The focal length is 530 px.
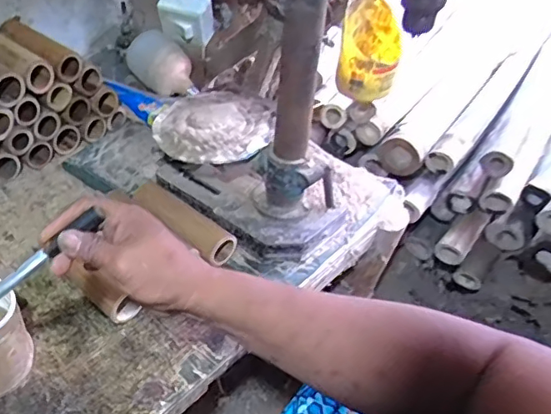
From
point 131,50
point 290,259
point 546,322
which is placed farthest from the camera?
point 546,322

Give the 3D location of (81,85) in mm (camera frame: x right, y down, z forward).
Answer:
(-337, -212, 894)

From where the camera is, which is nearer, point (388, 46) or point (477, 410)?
point (477, 410)

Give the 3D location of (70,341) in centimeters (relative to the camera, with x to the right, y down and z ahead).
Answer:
(-26.2, 17.3, 63.6)

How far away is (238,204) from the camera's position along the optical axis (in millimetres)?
805

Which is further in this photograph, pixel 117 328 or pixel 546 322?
pixel 546 322

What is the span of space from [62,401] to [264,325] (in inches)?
12.34

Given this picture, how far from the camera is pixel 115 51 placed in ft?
3.707

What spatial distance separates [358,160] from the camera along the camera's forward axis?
111.7cm

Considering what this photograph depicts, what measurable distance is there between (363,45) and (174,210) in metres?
0.436

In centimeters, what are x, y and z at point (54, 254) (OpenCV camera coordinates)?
(-17.9, 3.8, 40.4)

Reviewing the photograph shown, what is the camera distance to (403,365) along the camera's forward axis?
1.367ft

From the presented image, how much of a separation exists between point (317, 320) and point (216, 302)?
0.079m

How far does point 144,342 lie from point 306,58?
39.8 cm

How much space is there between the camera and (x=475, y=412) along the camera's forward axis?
1.311ft

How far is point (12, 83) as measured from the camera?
2.569 ft

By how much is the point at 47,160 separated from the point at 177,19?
52.2 centimetres

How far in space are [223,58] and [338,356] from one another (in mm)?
749

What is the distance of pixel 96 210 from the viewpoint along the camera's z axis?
1.327 feet

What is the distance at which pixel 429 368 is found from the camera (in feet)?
1.356

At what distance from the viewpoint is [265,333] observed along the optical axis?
0.425m

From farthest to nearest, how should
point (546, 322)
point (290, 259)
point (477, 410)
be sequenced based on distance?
point (546, 322) → point (290, 259) → point (477, 410)

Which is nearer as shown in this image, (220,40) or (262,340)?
(262,340)
